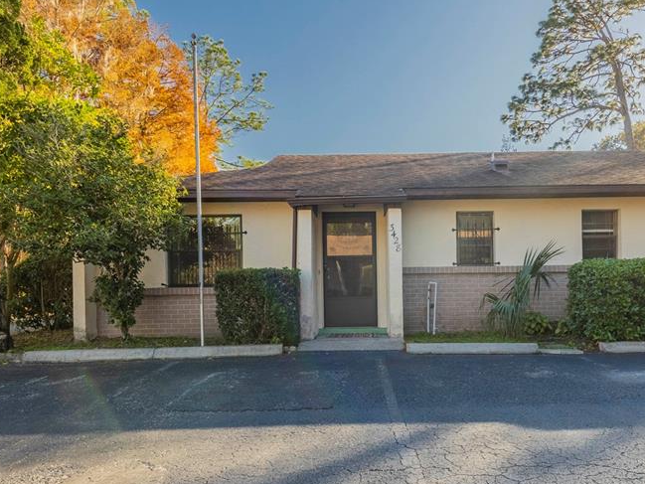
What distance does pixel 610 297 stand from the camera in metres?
7.12

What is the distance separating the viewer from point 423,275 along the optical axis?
9074 mm

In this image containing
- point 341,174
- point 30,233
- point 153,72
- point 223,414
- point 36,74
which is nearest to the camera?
point 223,414

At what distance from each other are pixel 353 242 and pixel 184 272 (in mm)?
3577

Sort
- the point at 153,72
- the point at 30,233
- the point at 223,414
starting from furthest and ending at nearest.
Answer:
1. the point at 153,72
2. the point at 30,233
3. the point at 223,414

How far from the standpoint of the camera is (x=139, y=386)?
18.7ft

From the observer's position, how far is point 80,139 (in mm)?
7428

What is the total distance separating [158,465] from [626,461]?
340cm

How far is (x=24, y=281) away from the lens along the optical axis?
32.7 feet

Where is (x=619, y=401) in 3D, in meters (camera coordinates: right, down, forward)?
(3.06, 1.64, 4.46)

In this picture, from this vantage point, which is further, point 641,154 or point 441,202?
point 641,154

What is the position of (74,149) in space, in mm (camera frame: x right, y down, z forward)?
(-3889, -1429, 7301)

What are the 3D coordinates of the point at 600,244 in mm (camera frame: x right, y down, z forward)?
(5899, 83, 9369)

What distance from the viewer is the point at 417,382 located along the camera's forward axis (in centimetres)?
544

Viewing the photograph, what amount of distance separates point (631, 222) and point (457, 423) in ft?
25.4

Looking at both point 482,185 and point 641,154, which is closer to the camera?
point 482,185

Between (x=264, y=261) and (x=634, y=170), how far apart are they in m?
8.51

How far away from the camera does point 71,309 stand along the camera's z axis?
33.3ft

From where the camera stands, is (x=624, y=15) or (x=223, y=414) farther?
(x=624, y=15)

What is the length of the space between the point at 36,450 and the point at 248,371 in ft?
9.72

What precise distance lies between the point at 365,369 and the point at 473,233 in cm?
462

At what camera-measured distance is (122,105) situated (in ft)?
54.1

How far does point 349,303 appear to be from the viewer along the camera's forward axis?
370 inches
